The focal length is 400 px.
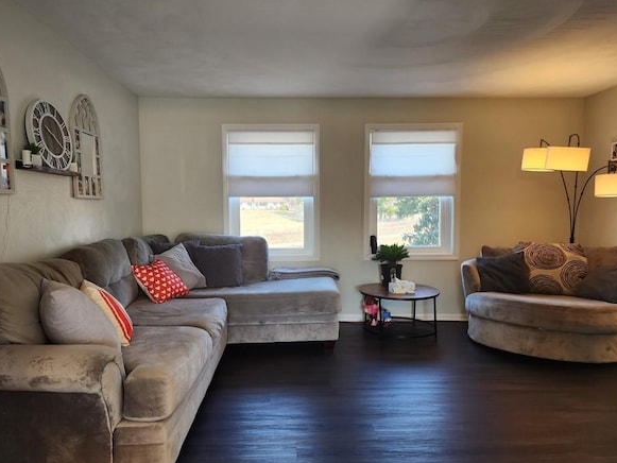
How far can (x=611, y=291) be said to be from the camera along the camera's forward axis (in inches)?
131

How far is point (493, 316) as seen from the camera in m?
3.40

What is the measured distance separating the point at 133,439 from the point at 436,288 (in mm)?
3407

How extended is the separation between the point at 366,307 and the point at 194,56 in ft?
9.01

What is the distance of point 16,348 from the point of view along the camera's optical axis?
165 cm

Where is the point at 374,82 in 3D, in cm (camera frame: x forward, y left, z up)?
(364, -59, 134)

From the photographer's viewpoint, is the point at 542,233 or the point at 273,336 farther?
the point at 542,233

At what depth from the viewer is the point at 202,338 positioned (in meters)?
2.28

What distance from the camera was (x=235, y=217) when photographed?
14.0 ft

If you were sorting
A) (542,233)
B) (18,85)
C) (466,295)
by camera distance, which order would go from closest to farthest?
(18,85) < (466,295) < (542,233)

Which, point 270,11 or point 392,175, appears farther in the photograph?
point 392,175

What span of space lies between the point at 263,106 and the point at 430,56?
1781 mm

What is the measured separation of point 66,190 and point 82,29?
1033 mm

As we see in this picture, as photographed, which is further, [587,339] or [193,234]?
[193,234]

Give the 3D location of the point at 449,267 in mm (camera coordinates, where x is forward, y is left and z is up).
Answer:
(4344, -1512, -383)

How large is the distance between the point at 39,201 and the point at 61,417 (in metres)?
1.37

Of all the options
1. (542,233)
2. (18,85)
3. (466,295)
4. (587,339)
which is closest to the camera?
(18,85)

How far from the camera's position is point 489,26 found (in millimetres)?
2544

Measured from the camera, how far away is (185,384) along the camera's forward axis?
73.7 inches

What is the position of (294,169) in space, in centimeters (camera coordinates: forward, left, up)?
(420, 15, 65)

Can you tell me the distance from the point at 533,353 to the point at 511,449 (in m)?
1.40

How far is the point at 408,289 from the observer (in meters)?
3.75

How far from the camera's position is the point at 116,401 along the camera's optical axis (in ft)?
5.43
